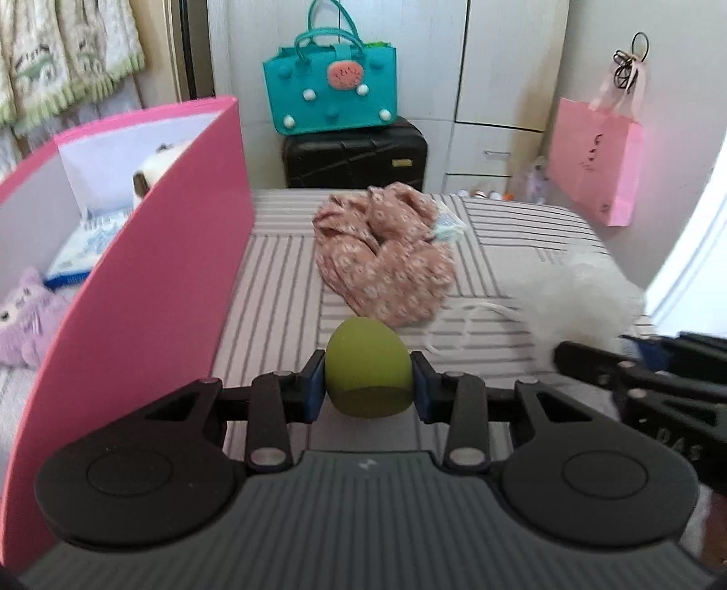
Checking: how far is the spot at 475,91 from my camera right now?
A. 0.186 metres B. 0.861 metres C. 1.855 metres D. 0.400 metres
B
Checking: how far is the spot at 93,404 from my camera right now?
A. 0.029 metres B. 0.071 metres C. 0.046 metres D. 0.111 metres
B
Checking: how far is the spot at 420,169 from my camera right now?
A. 8.080 metres B. 0.805 metres C. 3.746 metres D. 1.737 metres
B
Checking: how far is the spot at 476,115 from my camera right now?
A. 0.917 metres B. 1.309 metres C. 0.643 metres D. 0.451 metres
A
Checking: how far is the spot at 200,37 from my camera right now?
A. 1.287 metres B. 0.720 metres C. 2.301 metres D. 0.403 metres
B
Checking: how far is the spot at 171,259 from my camera right now?
A. 0.035 metres B. 0.068 metres C. 0.018 metres D. 0.130 metres
D
Less than 0.5 metres between the lens and the spot at 318,313?
A. Yes B. No
A
